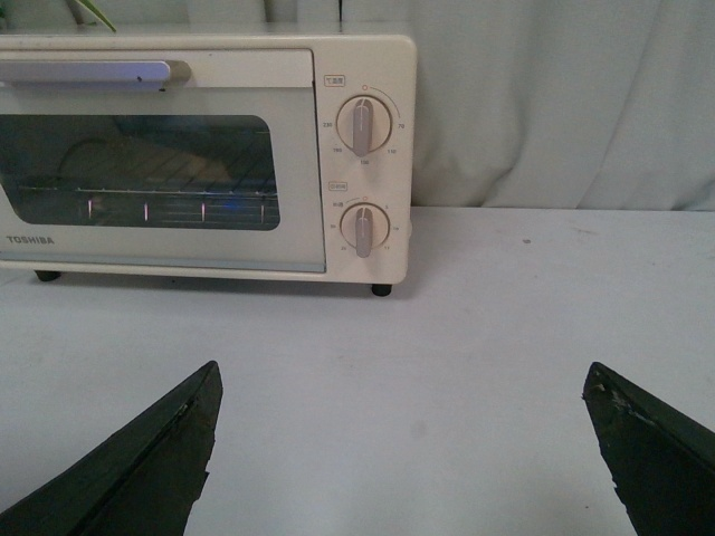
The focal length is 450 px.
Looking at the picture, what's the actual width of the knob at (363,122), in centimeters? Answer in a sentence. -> I'd put it at 3.5 cm.
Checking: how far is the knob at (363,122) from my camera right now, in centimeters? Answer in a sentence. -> The camera is 28.0 cm from the knob at (363,122).
